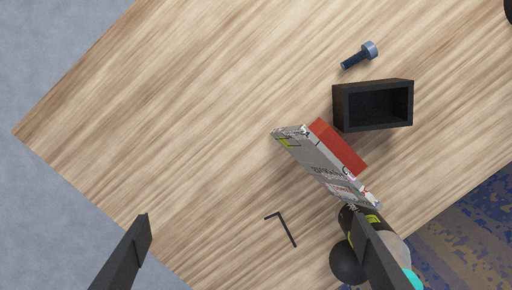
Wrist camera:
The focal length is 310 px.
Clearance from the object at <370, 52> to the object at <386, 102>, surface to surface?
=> 0.017 meters
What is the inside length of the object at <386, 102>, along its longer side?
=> 0.072 meters
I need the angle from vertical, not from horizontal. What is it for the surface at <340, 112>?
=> 0 degrees
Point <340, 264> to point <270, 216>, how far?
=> 0.117 meters
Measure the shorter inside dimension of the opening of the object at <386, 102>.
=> 0.042 meters
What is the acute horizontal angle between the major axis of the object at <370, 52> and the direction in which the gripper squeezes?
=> 31 degrees
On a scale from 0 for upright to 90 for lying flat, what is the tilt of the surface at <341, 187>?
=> 22 degrees
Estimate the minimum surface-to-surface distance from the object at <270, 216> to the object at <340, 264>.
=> 0.049 meters
